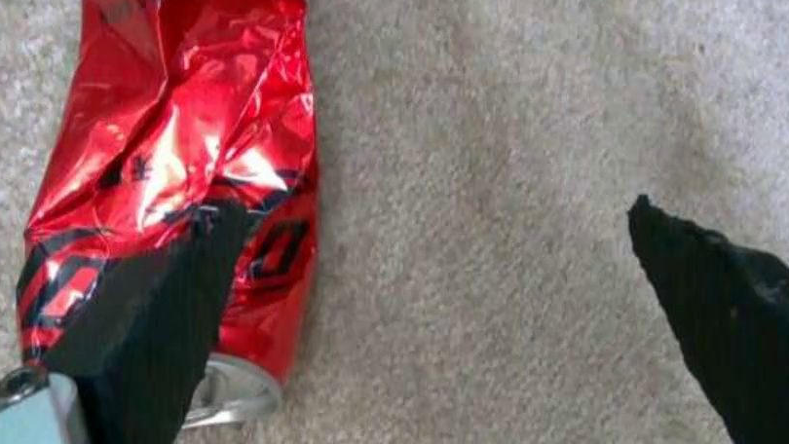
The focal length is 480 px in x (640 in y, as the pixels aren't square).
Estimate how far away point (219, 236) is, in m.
0.11
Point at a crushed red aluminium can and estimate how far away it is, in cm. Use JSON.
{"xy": [190, 114], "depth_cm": 14.8}
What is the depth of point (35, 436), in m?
0.06
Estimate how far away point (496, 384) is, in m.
0.18
